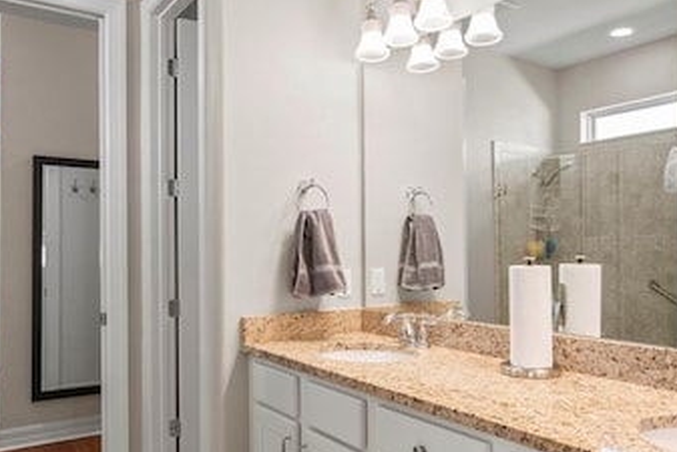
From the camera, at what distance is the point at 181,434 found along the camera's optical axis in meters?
3.03

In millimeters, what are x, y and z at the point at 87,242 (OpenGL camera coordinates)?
(-1668, -113, -4089)

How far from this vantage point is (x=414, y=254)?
2493mm

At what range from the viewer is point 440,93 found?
237cm

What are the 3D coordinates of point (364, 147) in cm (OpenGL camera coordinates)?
(12, 33, -258)

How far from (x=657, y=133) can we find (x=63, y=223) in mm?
3613

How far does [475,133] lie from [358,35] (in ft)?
2.64

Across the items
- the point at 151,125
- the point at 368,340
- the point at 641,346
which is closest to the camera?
the point at 641,346

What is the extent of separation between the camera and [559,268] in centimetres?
181

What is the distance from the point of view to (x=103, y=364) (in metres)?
2.99

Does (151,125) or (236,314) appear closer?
(236,314)

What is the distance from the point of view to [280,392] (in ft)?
6.75

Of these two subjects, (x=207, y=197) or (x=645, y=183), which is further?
(x=207, y=197)

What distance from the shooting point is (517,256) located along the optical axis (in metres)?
1.96

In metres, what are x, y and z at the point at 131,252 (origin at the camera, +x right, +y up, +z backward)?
(-1.02, -0.13, -3.02)

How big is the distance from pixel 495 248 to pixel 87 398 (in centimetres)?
316

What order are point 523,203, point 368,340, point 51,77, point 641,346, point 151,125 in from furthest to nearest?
1. point 51,77
2. point 151,125
3. point 368,340
4. point 523,203
5. point 641,346

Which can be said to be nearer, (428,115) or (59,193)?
(428,115)

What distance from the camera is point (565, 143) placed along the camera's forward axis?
1793 millimetres

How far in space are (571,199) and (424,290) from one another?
81 centimetres

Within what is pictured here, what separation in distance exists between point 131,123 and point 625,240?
2.37m

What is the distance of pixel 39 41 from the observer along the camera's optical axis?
3.90 metres

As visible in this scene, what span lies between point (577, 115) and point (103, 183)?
2.23 m
